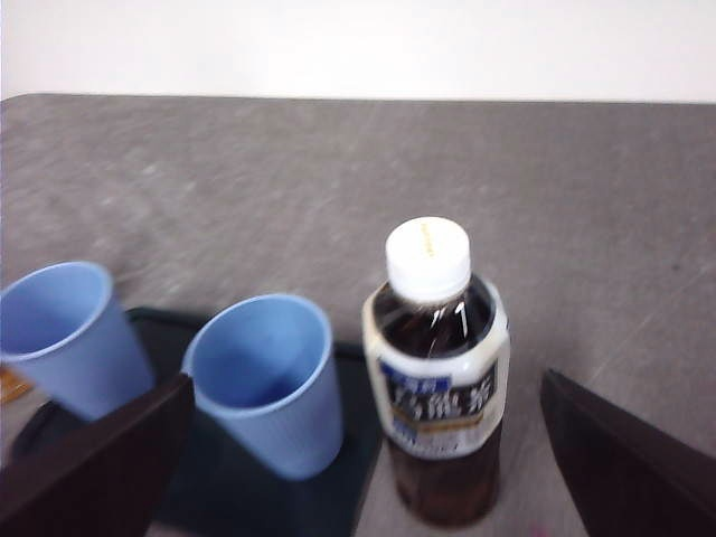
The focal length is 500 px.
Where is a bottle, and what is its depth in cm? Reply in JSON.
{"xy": [436, 338], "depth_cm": 18.8}
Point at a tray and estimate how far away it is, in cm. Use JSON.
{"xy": [222, 492], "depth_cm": 33.4}
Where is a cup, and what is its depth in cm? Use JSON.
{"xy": [56, 319], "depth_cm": 36.4}
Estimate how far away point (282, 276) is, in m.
0.47
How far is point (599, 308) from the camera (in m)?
0.40
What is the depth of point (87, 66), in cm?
78.0
